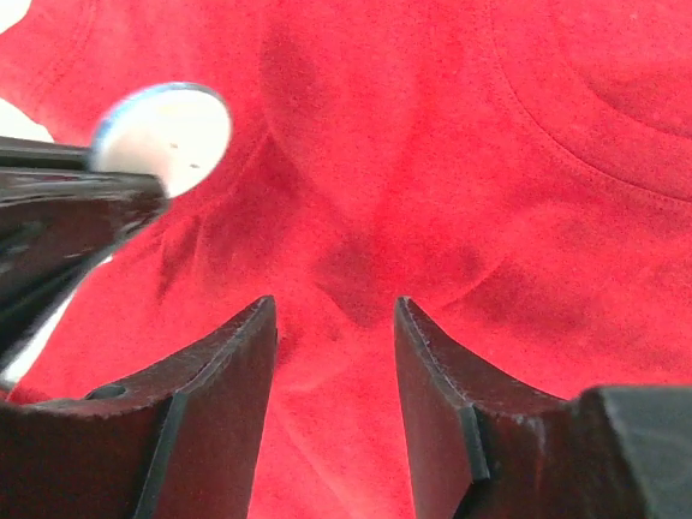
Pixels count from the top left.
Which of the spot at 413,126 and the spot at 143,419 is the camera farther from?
The spot at 413,126
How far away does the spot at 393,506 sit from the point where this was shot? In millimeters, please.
~234 millimeters
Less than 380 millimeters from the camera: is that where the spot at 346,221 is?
Yes
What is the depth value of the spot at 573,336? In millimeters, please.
~187 millimeters
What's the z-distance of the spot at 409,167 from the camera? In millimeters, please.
~182 millimeters
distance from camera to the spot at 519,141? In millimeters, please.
~168 millimeters
